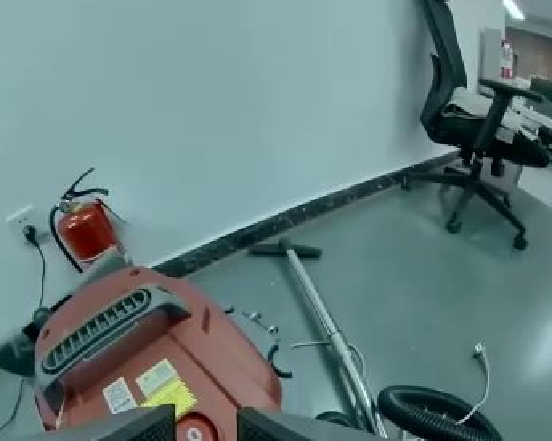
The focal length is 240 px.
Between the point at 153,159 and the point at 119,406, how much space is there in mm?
647

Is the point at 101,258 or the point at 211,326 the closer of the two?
the point at 211,326

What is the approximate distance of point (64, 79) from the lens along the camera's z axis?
422mm

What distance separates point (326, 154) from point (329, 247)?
0.375 meters

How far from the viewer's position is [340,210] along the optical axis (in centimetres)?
121.0

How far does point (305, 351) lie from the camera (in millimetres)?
598

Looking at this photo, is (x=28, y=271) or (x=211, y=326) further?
(x=28, y=271)

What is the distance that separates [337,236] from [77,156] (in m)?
0.951

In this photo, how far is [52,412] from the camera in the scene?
9.3 cm

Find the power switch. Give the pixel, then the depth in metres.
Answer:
(191, 435), 0.109 metres

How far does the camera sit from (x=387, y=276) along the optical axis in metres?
0.838

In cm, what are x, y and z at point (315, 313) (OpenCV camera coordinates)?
(12.7, 27.2, 70.5)

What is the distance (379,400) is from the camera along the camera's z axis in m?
0.384

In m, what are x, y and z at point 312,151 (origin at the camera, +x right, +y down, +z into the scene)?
(0.142, -0.266, 0.982)

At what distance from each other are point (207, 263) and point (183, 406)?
0.774 meters

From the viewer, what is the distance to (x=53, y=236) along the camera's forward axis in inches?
19.63

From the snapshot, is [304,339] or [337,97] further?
[337,97]

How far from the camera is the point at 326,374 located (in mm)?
546
